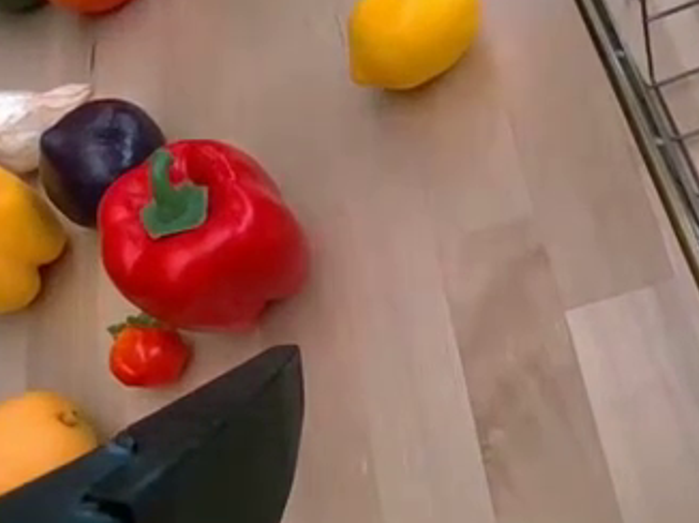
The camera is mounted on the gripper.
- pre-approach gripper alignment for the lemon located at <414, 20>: Left by 20 mm; up by 50 mm.
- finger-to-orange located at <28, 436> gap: 275 mm.
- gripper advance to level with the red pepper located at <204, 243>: 164 mm.
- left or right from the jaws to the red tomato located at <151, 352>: Left.
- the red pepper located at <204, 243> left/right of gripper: Left.
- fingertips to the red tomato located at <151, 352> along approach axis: 190 mm.
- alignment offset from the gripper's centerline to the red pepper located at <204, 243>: Left by 102 mm; down by 31 mm.
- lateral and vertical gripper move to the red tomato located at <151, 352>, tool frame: Left by 142 mm; down by 93 mm.
